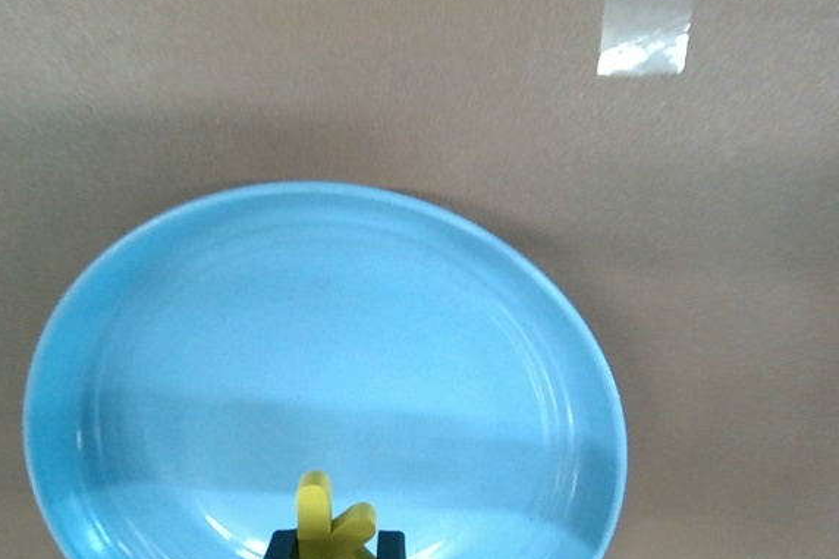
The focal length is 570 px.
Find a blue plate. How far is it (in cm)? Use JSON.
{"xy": [341, 357], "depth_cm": 18.9}
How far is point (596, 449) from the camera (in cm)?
18.4
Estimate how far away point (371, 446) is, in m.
0.201
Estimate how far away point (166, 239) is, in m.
0.163
